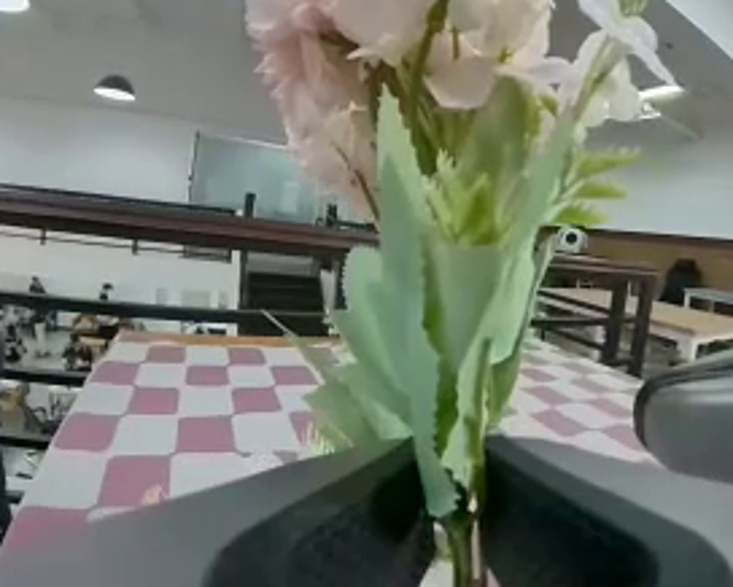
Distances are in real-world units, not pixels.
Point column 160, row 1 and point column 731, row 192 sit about 25.0ft from each other.
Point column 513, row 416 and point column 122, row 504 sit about 1.7ft from each other.
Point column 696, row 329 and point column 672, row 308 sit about 2.4ft from each other.
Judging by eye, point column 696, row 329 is 5.0ft from the camera.
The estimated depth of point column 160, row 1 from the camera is 13.9ft.
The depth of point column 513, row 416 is 2.0ft.
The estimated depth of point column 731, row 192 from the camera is 12.0ft.
